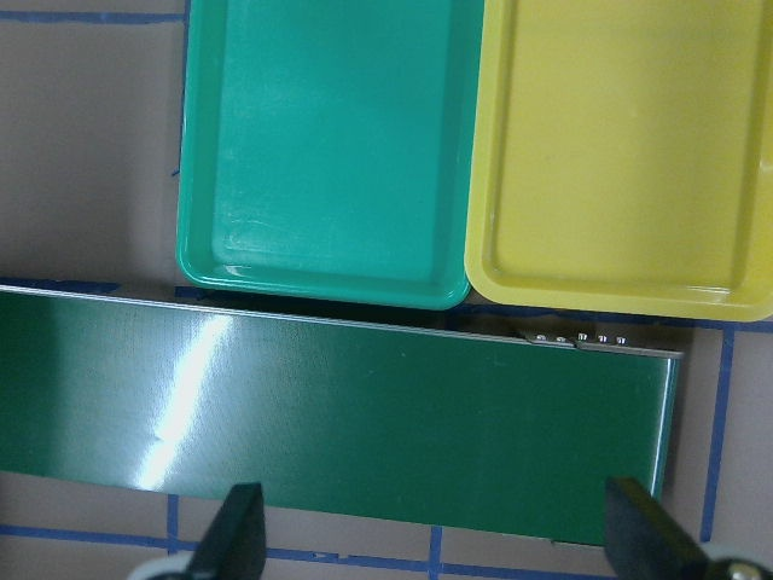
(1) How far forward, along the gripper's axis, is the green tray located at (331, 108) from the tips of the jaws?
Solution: It's 34.3 cm.
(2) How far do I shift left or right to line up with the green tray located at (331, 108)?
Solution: Probably 6.2 cm left.
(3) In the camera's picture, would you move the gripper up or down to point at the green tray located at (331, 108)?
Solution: In the picture, up.
